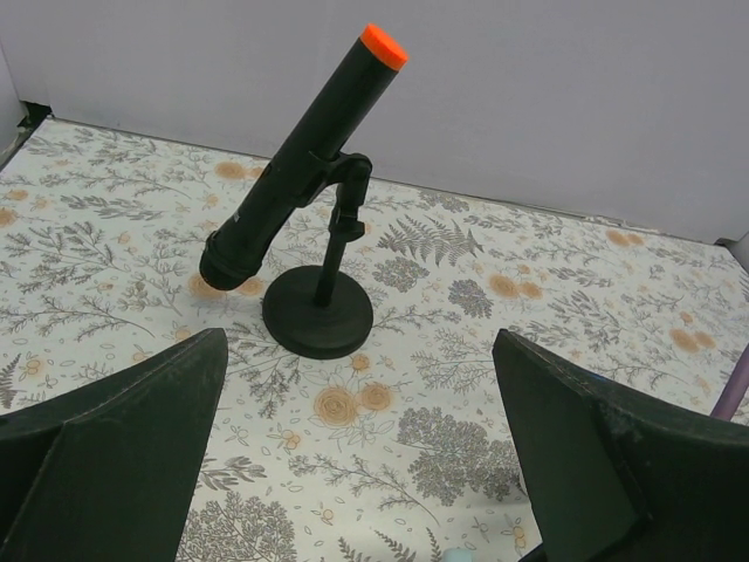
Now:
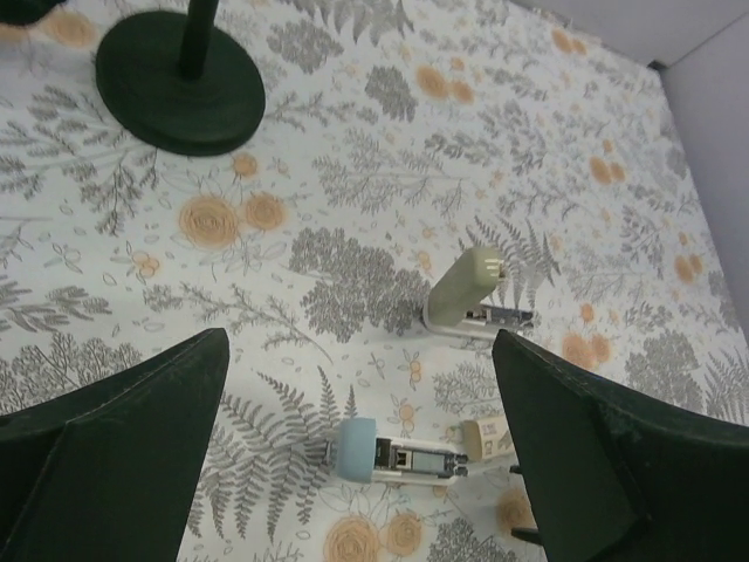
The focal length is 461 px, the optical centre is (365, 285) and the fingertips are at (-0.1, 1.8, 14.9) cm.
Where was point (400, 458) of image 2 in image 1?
out of view
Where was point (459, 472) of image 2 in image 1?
out of view
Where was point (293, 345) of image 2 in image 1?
[403, 507]
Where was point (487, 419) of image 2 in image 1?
out of view
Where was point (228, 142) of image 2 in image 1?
[348, 347]
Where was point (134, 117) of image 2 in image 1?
[285, 336]
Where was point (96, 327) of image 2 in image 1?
[256, 487]
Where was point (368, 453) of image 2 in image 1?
out of view
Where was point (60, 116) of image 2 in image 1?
[240, 339]
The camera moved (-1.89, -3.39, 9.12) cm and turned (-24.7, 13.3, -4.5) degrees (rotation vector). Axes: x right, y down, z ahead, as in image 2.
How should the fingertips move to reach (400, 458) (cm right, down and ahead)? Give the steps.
Match in image 1: out of view, so can't triangulate
Depth ≈ 30.6 cm
Right of the camera = (x - centre x) · depth / focal length = (400 - 365) · 30.6 / 461 = 2.3 cm
Down from the camera = (y - centre y) · depth / focal length = (458 - 285) · 30.6 / 461 = 11.5 cm
Offset = (right, down, depth) - fingertips = (2.3, 11.5, 30.6) - (-0.1, 1.8, 14.9) = (2.4, 9.7, 15.7) cm
Between the fingers? no
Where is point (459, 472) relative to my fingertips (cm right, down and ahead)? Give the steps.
Match in image 1: out of view, so can't triangulate
Depth ≈ 32.2 cm
Right of the camera = (x - centre x) · depth / focal length = (459 - 365) · 32.2 / 461 = 6.6 cm
Down from the camera = (y - centre y) · depth / focal length = (472 - 285) · 32.2 / 461 = 13.1 cm
Offset = (right, down, depth) - fingertips = (6.6, 13.1, 32.2) - (-0.1, 1.8, 14.9) = (6.7, 11.3, 17.3) cm
Between the fingers? no
